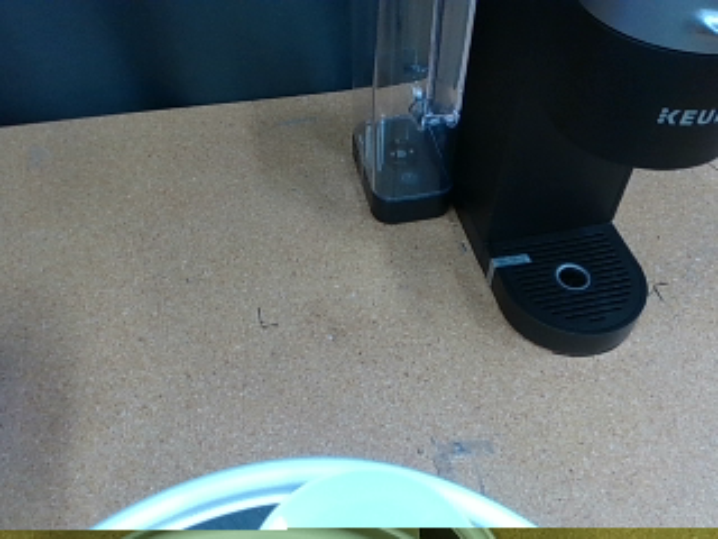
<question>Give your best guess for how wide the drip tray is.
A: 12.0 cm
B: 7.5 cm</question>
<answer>A</answer>
